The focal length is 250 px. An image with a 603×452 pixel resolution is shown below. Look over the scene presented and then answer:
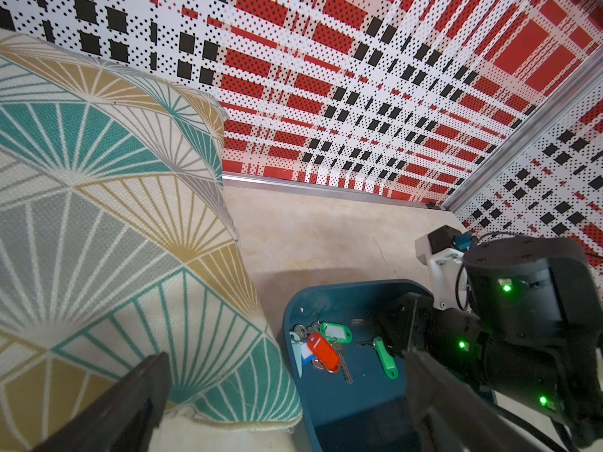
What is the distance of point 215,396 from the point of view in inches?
6.21

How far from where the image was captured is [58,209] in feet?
0.422

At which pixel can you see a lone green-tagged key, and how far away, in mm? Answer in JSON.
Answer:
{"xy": [384, 359], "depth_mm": 343}

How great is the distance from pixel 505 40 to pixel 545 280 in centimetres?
50.8

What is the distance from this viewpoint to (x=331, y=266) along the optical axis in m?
0.423

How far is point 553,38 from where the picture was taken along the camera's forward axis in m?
0.505

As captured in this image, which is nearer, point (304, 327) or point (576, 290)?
point (576, 290)

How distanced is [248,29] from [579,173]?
0.738 meters

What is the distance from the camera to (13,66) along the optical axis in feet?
0.536

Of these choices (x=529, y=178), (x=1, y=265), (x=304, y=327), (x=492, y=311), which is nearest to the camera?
(x=1, y=265)

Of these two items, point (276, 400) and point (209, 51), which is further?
point (209, 51)

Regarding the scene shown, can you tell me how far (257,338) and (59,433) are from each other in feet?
0.446

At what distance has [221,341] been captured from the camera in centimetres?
16.2

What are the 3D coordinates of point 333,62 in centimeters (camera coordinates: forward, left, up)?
(41.9, -5.1, 25.2)

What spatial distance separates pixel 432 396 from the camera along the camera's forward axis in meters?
0.083

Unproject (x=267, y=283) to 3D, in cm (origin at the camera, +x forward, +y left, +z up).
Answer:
(35.1, 4.9, -7.4)

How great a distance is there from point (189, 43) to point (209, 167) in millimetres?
190

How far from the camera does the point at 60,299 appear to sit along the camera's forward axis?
4.64 inches
